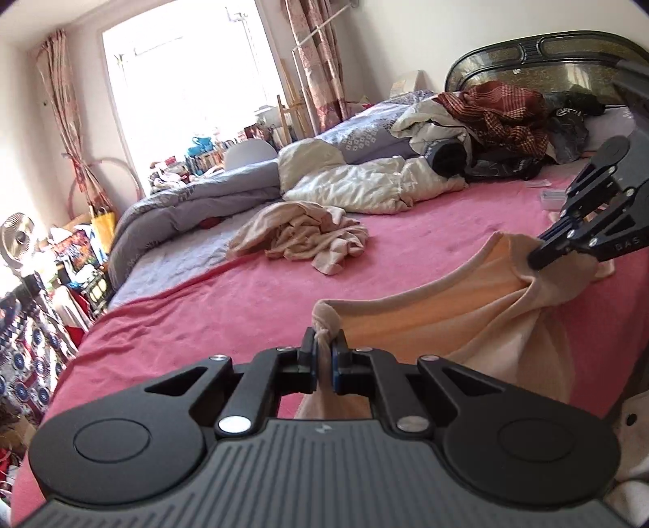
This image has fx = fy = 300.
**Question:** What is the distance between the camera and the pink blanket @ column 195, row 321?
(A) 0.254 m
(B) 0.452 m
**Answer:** B

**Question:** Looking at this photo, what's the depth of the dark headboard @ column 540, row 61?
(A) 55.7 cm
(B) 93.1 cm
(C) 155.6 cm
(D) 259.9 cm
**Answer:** B

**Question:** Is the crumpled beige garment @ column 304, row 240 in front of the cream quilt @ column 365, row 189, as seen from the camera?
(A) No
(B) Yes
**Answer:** B

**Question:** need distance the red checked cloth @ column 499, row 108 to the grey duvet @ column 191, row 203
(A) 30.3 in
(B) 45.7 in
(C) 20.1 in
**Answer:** B

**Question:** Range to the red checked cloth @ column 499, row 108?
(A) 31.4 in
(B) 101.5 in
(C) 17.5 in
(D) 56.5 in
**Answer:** A

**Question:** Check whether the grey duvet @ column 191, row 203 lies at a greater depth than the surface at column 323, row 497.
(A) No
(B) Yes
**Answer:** B

